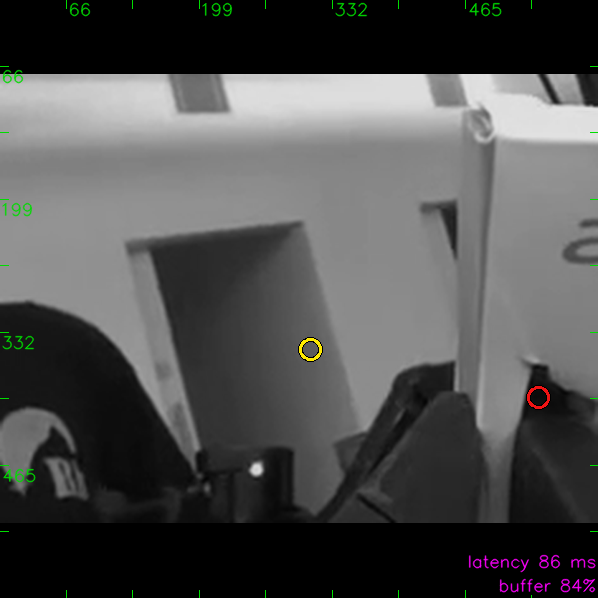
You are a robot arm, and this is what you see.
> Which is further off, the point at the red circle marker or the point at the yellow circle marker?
the point at the yellow circle marker
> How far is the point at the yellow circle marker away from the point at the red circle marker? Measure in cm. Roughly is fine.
389 cm
